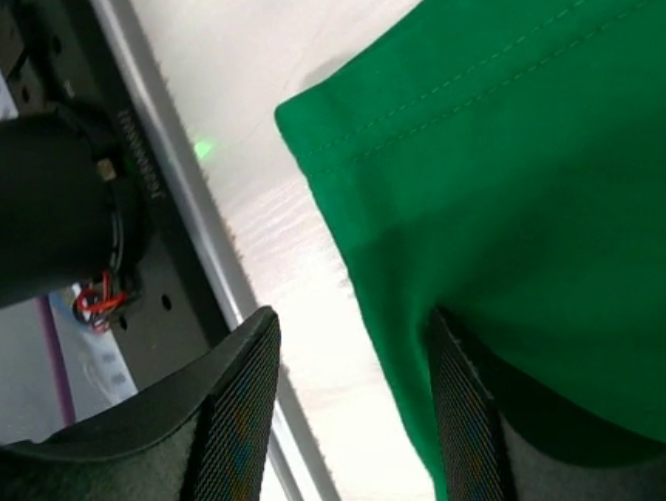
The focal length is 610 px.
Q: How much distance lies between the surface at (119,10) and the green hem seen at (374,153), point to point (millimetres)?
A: 114
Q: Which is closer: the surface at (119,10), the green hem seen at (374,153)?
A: green hem seen at (374,153)
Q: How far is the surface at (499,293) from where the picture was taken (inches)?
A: 5.1
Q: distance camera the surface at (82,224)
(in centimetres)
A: 20.3
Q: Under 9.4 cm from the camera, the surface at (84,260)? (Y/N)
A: N.
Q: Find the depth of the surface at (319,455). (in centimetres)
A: 20.3
